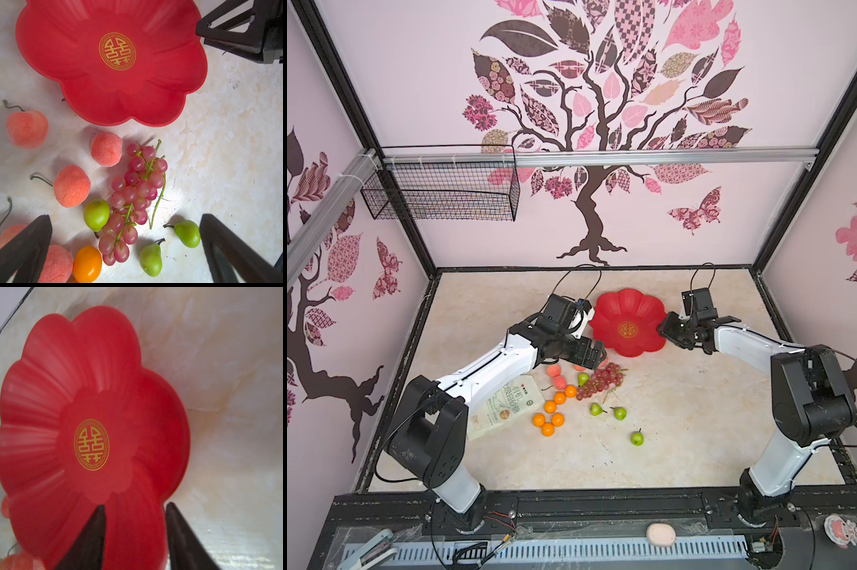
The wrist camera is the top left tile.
- How far must I push the gripper forward so the fingertips line up with the peaches @ (x=71, y=186)?
- 66 millimetres
- Find the gripper-frame vertical offset from the pointing axis to the pears @ (x=188, y=233).
- down 125 millimetres
- Could you tell me how far to the left or right the pears @ (x=188, y=233) is from the fingers?
- right 90 millimetres
- What forward distance along the gripper's pointing direction separates the fingertips from the pears @ (x=188, y=233)?
- 75 millimetres
- Is the peaches @ (x=71, y=186) to the gripper's left or to its right?
- left
